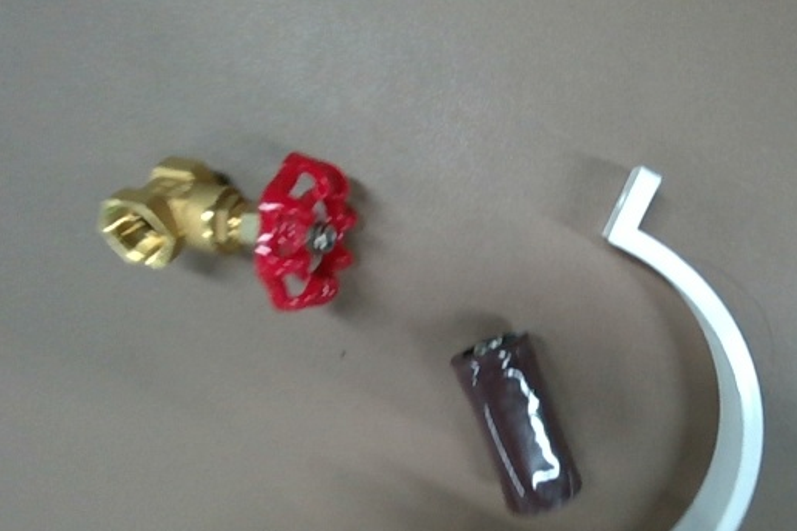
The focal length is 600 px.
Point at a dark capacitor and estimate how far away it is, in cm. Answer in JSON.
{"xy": [516, 426], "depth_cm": 21.3}
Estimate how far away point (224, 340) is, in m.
0.23
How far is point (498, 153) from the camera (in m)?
0.21
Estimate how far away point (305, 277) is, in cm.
18.8
